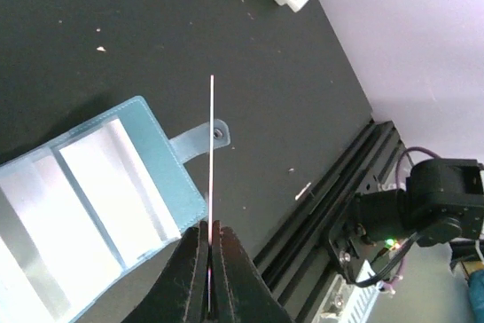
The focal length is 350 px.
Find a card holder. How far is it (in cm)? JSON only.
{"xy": [32, 238], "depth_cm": 19.4}
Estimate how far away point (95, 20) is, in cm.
29.0
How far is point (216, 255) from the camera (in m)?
0.073
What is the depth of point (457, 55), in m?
0.609
